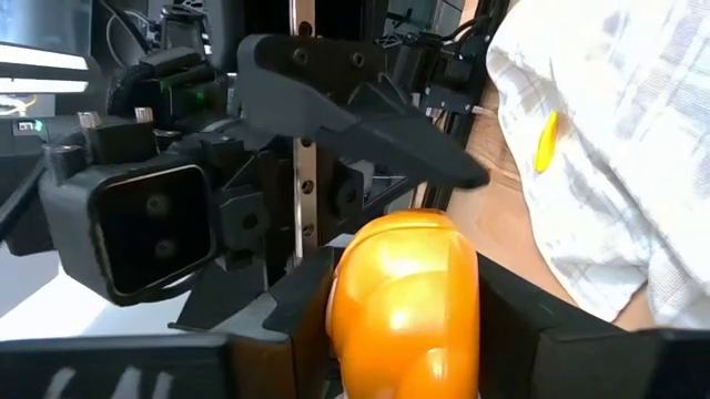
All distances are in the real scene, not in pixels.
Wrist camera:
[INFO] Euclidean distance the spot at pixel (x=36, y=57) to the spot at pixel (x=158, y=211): 212 cm.
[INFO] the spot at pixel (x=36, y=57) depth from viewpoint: 160 cm.
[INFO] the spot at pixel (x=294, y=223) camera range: 16 cm.
